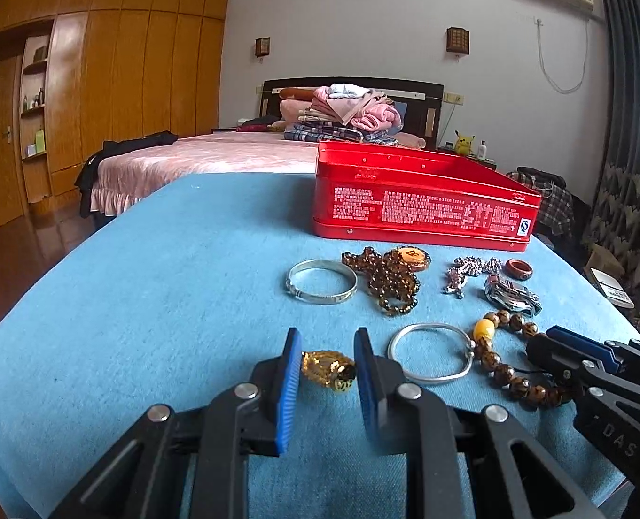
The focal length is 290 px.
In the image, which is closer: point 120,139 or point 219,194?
point 219,194

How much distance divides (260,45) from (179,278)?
3539 millimetres

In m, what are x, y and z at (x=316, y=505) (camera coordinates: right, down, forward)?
(-0.002, 0.084, 0.072)

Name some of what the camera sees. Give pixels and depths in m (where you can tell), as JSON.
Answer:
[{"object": "open red tin box", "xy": [420, 209], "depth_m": 0.249}, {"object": "blue cloth", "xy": [162, 289], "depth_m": 0.180}, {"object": "gold ornament", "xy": [329, 370], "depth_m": 0.106}, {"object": "amber pendant", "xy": [392, 275], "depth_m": 0.196}, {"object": "wide silver bangle", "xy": [322, 282]}, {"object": "thin silver bangle", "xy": [430, 352]}]

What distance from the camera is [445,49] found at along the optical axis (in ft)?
5.984

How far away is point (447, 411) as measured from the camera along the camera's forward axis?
6.0 cm

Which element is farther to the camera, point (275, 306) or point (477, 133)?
point (477, 133)

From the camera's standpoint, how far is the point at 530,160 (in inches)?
72.12

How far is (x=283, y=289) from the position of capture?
19.0cm

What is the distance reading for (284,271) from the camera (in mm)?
210

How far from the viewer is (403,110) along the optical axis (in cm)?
218.4

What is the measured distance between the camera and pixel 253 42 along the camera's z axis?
2723 mm

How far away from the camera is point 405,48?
199.7 cm

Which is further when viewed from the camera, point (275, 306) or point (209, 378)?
point (275, 306)

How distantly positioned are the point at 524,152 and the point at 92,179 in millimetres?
3151

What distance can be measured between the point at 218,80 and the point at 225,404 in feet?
13.691

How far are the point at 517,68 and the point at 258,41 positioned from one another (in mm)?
2725

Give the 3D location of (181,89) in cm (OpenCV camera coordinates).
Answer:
(-169.0, -207.2, 278.1)
